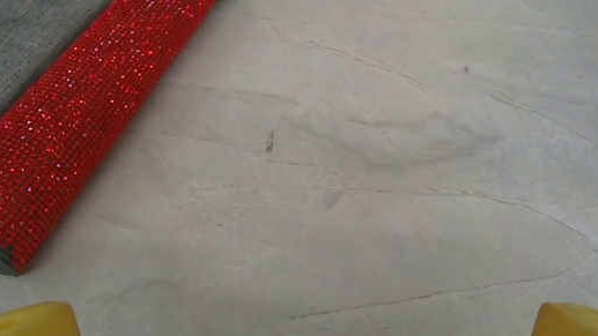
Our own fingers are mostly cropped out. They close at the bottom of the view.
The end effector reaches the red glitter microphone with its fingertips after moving 8.2 centimetres to the left, 1.3 centimetres up and 10.8 centimetres forward.
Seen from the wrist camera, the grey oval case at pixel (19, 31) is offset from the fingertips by 13.6 centimetres to the left.
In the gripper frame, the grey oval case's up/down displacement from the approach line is 3.2 centimetres up.
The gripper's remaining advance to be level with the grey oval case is 15.3 centimetres.
